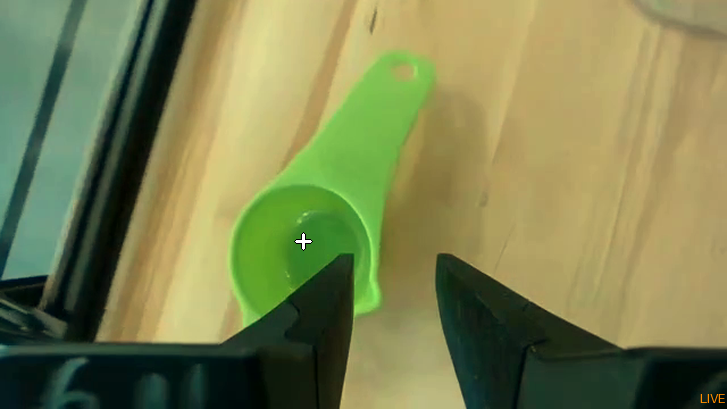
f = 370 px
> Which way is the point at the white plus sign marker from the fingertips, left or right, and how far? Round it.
0.04 m to the left
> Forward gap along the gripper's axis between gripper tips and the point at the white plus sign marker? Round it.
Approximately 0.06 m
